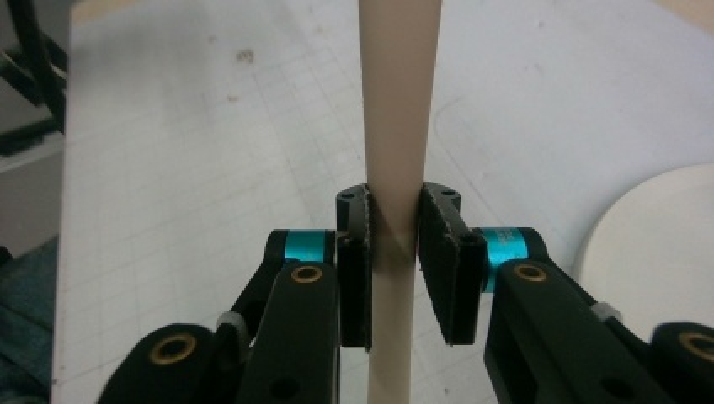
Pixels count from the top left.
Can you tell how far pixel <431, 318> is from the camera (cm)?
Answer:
19.7 cm from the camera.
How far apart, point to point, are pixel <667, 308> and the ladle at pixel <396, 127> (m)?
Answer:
Somewhere around 0.177 m.
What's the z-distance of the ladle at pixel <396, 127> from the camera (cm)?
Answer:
The ladle at pixel <396, 127> sits about 8.2 cm away.
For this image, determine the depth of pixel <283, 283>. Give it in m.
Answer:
Roughly 0.067 m.
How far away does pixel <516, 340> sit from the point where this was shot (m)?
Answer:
Maybe 0.066 m.
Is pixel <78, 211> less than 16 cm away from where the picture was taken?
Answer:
Nope
